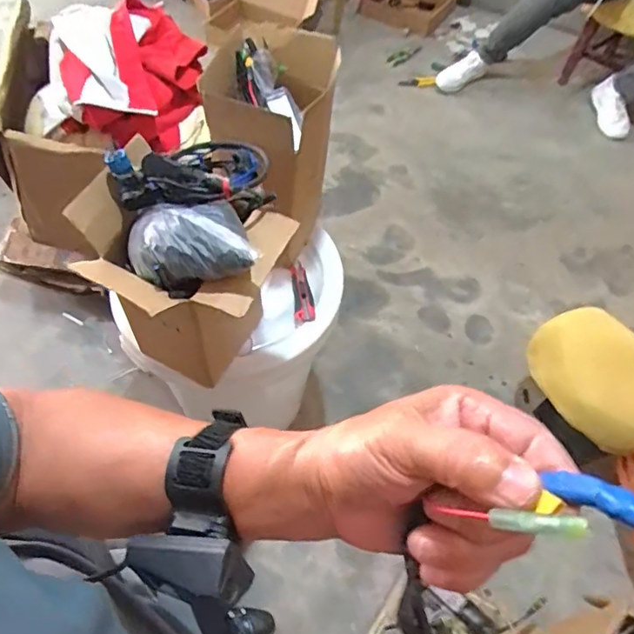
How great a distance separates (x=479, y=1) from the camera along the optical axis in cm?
256.5

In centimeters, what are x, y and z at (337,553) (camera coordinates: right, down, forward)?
(4.5, 56.1, 126.6)

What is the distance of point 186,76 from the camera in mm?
1238

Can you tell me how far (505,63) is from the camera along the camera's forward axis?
2.298 meters

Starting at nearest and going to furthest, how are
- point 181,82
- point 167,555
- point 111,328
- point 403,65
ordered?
1. point 167,555
2. point 181,82
3. point 111,328
4. point 403,65

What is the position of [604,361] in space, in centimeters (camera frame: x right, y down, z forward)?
(63.9, 10.5, 130.4)

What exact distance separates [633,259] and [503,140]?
64.0cm

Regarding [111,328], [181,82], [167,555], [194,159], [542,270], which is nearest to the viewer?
[167,555]

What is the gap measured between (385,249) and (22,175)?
1099mm

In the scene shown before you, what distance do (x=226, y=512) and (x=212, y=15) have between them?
103.28 inches

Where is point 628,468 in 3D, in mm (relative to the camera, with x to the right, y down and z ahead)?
(693, 345, 1290)

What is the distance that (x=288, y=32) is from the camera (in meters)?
0.982

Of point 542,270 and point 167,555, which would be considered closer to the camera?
point 167,555

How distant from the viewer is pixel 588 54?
88.84 inches

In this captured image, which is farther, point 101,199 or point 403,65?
point 403,65

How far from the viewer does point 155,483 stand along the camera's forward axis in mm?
300

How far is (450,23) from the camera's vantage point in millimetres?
2590

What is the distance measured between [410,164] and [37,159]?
1283 mm

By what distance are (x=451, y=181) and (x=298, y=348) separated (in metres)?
1.201

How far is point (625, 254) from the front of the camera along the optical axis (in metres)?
1.772

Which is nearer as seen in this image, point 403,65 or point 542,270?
point 542,270

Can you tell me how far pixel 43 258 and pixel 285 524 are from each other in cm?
139.6

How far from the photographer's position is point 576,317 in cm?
137.6
